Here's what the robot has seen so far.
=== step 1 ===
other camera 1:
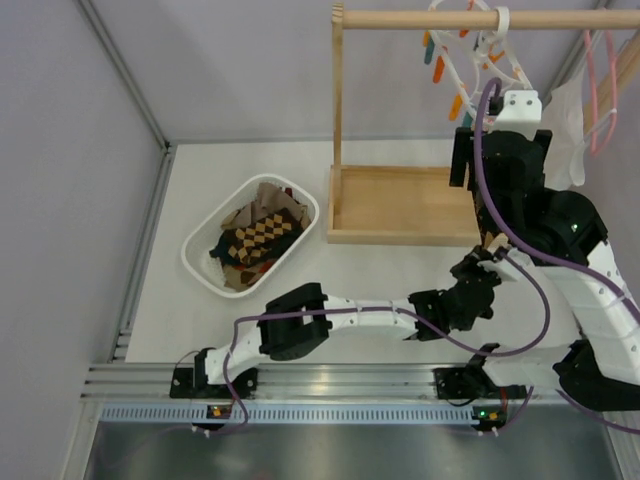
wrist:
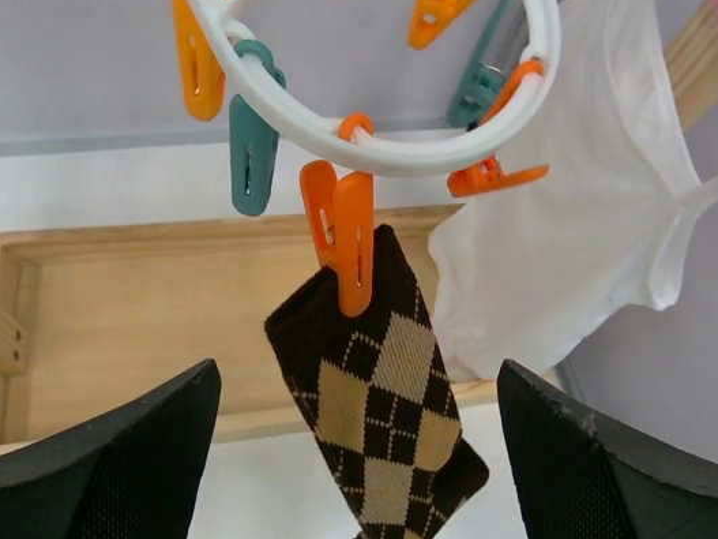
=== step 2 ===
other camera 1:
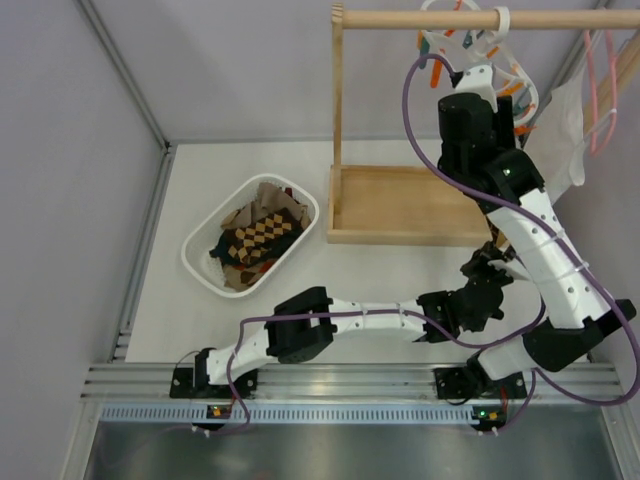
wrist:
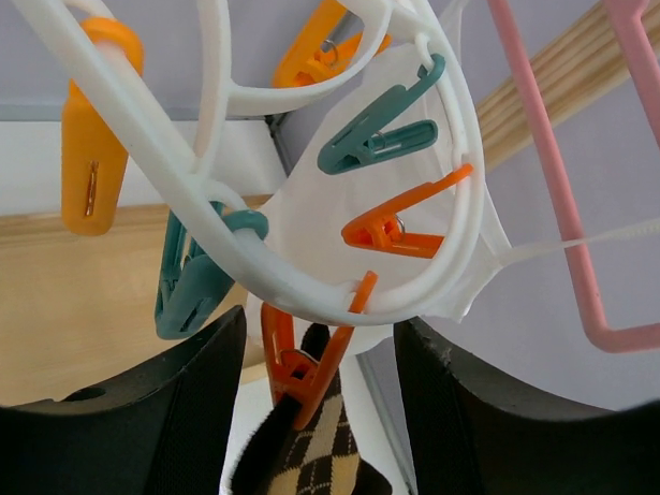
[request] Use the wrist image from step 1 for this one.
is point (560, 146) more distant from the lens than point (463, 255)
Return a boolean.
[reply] false
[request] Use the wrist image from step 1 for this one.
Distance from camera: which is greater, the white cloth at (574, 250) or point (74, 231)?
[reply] point (74, 231)
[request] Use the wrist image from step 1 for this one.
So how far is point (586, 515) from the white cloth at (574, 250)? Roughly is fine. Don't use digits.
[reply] twelve inches
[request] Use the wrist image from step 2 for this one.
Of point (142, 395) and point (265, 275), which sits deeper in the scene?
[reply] point (265, 275)
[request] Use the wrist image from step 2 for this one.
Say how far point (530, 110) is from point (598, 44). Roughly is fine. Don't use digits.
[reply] two inches
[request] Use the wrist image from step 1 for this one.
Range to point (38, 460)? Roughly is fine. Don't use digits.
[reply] three inches
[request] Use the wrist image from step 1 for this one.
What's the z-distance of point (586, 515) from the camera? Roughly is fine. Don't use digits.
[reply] three inches
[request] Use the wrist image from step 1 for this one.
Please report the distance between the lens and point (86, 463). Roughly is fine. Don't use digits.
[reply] three inches
